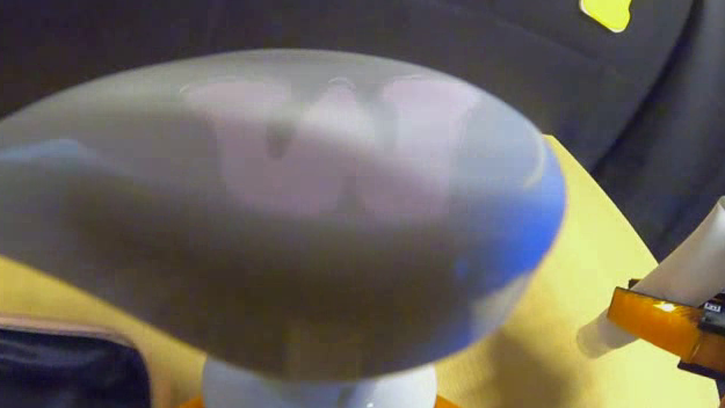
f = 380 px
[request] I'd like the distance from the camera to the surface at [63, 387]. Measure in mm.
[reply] 160 mm from the camera.
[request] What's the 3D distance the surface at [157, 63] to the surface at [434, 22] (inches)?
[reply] That's roughly 13 in.
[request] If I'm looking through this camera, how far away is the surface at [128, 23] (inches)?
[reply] Roughly 11 in.
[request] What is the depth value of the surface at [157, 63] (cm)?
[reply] Close to 35 cm.
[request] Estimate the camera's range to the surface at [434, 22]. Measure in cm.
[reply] It's about 40 cm away.
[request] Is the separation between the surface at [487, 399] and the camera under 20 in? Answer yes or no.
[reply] yes
